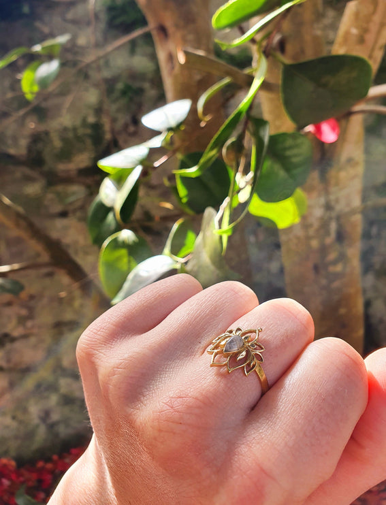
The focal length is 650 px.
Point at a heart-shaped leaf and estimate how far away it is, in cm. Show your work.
Location: (324, 87)
Opposite edges: (283, 103), (371, 69)
Span in the image = sqrt((371 - 283)^2 + (103 - 69)^2) = 94 px
Actual span ≈ 6.1 cm
Depth = focal length * actual span / span in the image = 650 * 6.1 / 94 = 42.2 cm
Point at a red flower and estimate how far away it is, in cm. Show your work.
Location: (325, 131)
Opposite edges: (304, 129), (340, 131)
Span in the image = sqrt((340 - 304)^2 + (131 - 129)^2) = 36 px
Actual span ≈ 2.8 cm
Depth = focal length * actual span / span in the image = 650 * 2.8 / 36 = 50.6 cm
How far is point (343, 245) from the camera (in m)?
0.667
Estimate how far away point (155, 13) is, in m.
0.600
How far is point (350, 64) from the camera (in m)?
0.415
